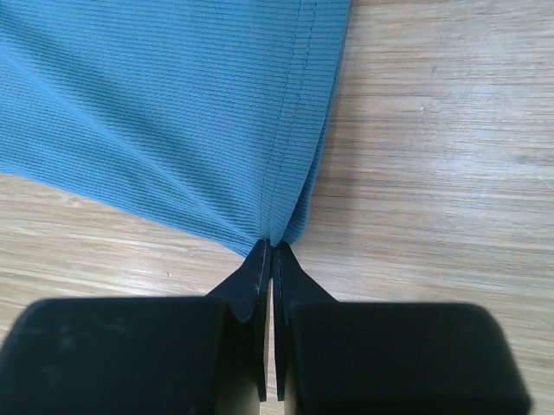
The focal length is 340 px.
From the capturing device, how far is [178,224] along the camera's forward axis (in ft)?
0.53

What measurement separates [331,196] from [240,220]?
0.134 ft

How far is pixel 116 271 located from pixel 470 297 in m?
0.19

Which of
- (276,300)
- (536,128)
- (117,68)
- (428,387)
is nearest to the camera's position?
(428,387)

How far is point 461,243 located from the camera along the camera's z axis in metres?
0.14

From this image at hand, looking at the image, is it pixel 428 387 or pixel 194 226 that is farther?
pixel 194 226

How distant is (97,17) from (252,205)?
9.5 centimetres

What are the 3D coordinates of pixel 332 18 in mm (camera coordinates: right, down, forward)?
(18, -62, 111)

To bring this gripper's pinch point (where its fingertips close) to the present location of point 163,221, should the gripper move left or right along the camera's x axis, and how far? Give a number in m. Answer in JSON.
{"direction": "left", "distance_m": 0.053}

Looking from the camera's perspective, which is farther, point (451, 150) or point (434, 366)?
point (451, 150)

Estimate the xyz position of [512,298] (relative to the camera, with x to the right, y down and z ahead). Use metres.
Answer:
(0.099, 0.039, 0.142)

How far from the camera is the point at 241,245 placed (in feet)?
0.52

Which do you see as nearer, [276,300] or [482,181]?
[276,300]

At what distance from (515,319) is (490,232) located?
1.83 inches

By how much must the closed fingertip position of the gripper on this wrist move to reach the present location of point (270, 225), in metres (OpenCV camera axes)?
(-0.001, -0.010, -0.005)

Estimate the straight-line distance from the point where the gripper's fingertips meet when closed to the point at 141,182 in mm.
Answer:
69

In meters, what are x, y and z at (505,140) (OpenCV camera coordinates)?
(0.078, -0.023, 0.115)

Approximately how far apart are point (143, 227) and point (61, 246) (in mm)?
64

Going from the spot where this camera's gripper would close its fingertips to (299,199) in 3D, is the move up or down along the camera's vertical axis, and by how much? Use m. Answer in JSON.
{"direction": "up", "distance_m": 0.021}

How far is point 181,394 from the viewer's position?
0.096ft

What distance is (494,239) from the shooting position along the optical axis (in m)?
0.13

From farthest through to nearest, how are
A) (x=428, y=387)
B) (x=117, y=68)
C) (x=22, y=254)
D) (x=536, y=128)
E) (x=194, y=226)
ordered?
(x=22, y=254) > (x=194, y=226) > (x=117, y=68) > (x=536, y=128) > (x=428, y=387)

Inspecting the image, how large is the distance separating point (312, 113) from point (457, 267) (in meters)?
0.09

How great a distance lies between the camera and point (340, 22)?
0.362 feet

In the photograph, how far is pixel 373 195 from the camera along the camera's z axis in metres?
0.14

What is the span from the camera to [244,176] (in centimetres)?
14.2

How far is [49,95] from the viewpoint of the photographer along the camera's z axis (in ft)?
0.50
